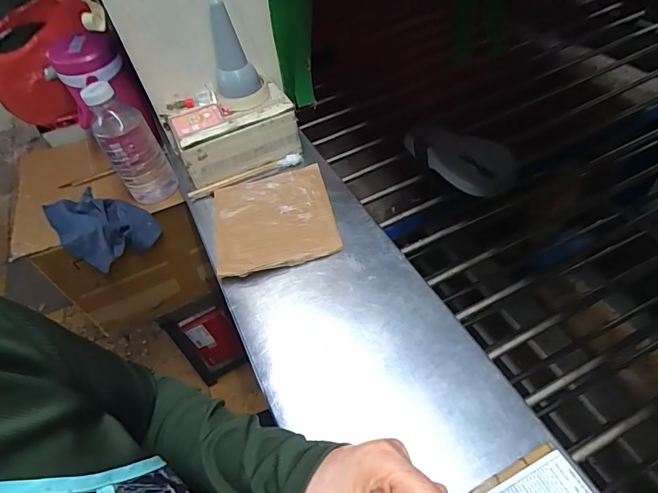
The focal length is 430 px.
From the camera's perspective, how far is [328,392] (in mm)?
468

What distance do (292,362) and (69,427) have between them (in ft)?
0.937

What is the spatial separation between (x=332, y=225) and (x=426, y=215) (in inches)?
12.09

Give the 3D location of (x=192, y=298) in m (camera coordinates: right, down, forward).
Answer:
(-0.329, 0.125, 1.028)

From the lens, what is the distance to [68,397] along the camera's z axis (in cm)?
23.5

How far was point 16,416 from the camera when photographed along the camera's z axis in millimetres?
203

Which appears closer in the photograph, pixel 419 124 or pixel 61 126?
pixel 419 124

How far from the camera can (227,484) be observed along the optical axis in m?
0.306

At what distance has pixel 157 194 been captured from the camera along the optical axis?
33.13 inches

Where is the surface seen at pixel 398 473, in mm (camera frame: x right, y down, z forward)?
(37, 122, 228)

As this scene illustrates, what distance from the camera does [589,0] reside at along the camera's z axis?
3.569 ft

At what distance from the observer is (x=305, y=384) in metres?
0.474

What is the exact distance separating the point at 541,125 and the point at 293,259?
22.12 inches

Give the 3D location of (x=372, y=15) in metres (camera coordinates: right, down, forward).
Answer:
(0.101, -0.535, 0.987)

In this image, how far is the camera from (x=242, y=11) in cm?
64.1

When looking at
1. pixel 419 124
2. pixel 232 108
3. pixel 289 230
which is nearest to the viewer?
pixel 289 230

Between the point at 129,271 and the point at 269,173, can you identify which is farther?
the point at 129,271

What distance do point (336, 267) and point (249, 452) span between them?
0.312 meters

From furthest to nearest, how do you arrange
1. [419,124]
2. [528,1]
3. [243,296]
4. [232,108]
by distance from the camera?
1. [528,1]
2. [419,124]
3. [232,108]
4. [243,296]

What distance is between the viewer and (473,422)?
0.426m

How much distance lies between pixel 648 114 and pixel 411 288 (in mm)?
929

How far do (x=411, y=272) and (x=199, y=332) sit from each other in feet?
2.598

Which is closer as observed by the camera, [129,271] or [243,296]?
[243,296]
